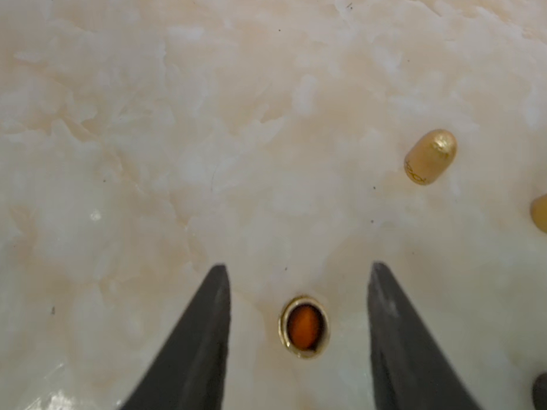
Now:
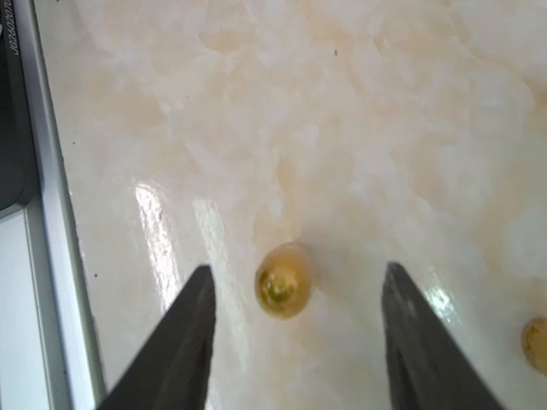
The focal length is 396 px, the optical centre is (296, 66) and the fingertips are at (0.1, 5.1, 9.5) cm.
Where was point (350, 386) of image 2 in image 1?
out of view
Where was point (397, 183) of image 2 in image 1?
out of view
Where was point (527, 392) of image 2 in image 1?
out of view
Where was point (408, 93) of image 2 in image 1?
[129, 355]
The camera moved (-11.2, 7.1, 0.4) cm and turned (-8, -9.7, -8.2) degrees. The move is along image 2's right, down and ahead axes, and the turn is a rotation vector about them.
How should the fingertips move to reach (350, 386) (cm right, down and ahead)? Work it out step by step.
Match in image 1: out of view, so can't triangulate
Depth by eye ≈ 15.8 cm
Right of the camera ≈ 2.1 cm
Down from the camera ≈ 11.9 cm
Offset = (right, down, depth) − fingertips = (2.1, 11.9, 15.8) − (0.1, 5.1, 9.5) = (2.0, 6.8, 6.3) cm
Is that point where the fingertips would close? no
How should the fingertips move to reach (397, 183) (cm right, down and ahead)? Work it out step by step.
Match in image 1: out of view, so can't triangulate
Depth by eye ≈ 18.4 cm
Right of the camera ≈ 4.7 cm
Down from the camera ≈ 5.1 cm
Offset = (right, down, depth) − fingertips = (4.7, 5.1, 18.4) − (0.1, 5.1, 9.5) = (4.6, 0.0, 8.9) cm
Is that point where the fingertips would close? no
